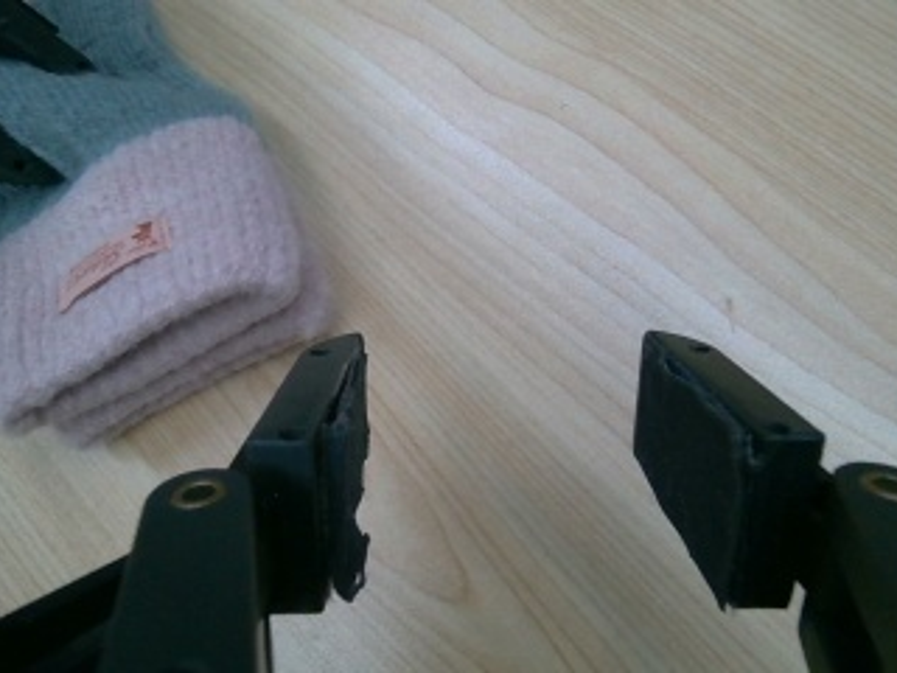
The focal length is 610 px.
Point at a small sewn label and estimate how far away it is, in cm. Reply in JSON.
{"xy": [144, 242], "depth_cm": 14.8}
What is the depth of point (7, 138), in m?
0.154
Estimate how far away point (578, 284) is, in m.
0.169
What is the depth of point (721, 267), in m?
0.168
